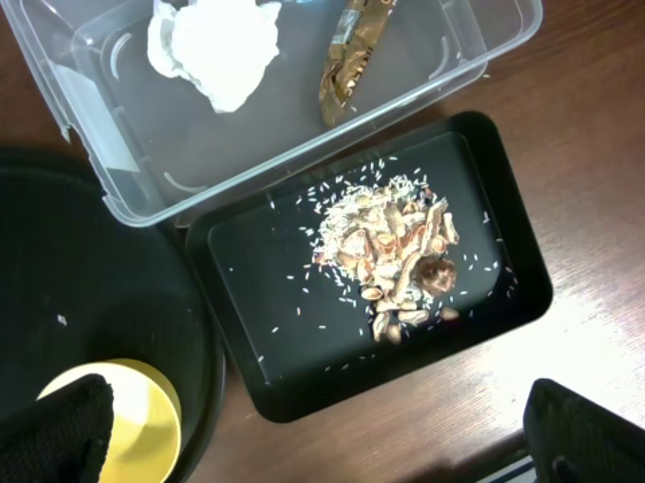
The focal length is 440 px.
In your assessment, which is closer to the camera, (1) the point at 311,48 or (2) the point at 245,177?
(2) the point at 245,177

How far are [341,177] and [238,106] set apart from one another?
10.9cm

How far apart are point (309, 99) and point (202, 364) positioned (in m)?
0.26

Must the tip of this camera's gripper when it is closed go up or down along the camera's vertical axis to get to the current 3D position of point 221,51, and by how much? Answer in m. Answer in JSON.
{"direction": "up", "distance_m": 0.174}

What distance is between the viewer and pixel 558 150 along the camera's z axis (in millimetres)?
404

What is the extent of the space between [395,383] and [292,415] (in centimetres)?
10.2

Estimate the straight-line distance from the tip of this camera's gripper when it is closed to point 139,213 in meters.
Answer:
0.24

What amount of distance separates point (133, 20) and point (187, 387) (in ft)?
1.06

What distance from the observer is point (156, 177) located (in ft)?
1.22

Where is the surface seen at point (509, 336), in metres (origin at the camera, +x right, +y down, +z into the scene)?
(0.176, 0.089, 0.411)

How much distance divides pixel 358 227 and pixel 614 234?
0.24 metres

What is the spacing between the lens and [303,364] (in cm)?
39.9

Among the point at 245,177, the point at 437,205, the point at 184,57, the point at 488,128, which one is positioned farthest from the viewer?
the point at 437,205

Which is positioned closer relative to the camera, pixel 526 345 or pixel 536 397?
pixel 536 397

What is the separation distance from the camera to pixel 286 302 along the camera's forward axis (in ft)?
1.29

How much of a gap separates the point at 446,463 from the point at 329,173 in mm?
296

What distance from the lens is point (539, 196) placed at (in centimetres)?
40.5

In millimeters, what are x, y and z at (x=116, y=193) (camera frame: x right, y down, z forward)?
(-135, -31, 283)

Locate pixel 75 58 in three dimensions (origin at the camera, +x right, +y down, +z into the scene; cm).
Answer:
(-19.0, -14.1, 33.0)

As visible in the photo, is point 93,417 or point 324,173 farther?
point 324,173

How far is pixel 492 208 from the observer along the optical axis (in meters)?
0.40

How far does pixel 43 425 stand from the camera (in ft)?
0.23

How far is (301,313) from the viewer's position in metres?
0.40

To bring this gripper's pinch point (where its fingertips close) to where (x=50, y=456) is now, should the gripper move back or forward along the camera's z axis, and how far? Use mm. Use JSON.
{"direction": "back", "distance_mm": 21}

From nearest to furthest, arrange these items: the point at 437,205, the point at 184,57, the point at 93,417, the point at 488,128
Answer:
the point at 93,417 < the point at 184,57 < the point at 488,128 < the point at 437,205

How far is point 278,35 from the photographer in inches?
14.93

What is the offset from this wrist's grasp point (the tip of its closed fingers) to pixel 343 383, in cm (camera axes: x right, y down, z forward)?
(2.0, 9.3, 29.9)
